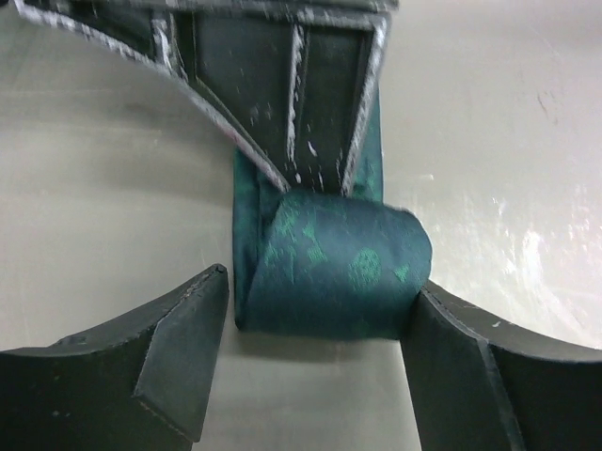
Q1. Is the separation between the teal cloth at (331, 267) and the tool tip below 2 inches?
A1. yes

